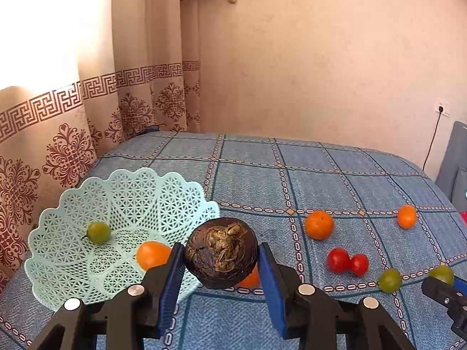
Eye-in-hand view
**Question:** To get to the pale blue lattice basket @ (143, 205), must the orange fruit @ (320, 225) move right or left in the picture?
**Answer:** Left

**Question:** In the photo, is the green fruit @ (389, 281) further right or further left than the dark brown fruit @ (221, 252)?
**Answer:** Right

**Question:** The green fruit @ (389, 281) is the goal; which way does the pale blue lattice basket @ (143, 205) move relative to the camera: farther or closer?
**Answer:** Closer

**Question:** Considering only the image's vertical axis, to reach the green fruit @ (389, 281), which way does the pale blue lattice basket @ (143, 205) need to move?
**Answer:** Down

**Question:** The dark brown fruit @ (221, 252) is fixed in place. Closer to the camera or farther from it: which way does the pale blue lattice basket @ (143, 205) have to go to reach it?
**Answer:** Closer

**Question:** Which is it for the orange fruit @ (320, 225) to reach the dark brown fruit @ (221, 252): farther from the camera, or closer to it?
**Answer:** Closer

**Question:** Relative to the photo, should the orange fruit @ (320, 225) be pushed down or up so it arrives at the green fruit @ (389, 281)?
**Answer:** Down

